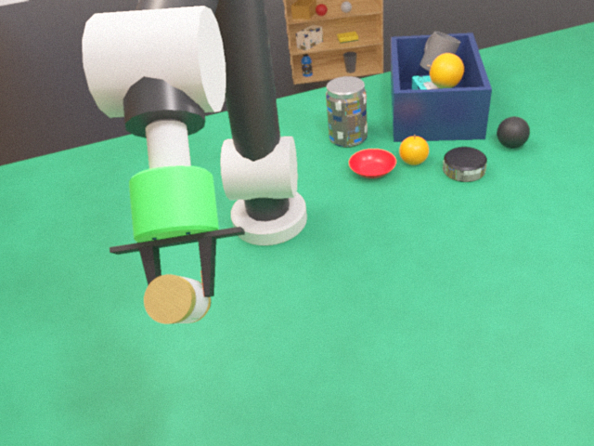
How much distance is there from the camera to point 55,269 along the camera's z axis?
1.027 m

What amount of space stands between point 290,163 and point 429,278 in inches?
11.82

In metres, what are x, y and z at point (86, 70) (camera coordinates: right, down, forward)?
(-0.208, -0.151, 0.556)

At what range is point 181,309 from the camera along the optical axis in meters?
0.503

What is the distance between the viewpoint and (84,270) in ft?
3.333

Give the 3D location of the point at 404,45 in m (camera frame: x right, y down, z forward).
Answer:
(0.269, -0.445, 1.382)

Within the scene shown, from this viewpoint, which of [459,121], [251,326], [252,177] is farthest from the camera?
[459,121]

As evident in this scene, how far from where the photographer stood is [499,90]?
1366 mm

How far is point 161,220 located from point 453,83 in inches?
34.72

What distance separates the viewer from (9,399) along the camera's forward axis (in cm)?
82.0

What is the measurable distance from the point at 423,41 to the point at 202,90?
3.161ft

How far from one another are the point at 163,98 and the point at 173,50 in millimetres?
46

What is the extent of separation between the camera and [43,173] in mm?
1287

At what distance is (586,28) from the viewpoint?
5.231 feet

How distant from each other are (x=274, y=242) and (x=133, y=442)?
408 millimetres

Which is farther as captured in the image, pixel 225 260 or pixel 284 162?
pixel 225 260

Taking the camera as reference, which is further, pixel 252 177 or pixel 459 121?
pixel 459 121

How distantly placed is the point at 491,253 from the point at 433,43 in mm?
578

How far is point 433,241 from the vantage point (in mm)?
978

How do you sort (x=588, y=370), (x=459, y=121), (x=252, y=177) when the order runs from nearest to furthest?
(x=588, y=370) → (x=252, y=177) → (x=459, y=121)

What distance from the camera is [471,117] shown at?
1.175 metres

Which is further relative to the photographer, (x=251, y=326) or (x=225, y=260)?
(x=225, y=260)

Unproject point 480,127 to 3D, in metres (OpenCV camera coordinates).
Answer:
(0.397, -0.206, 1.188)
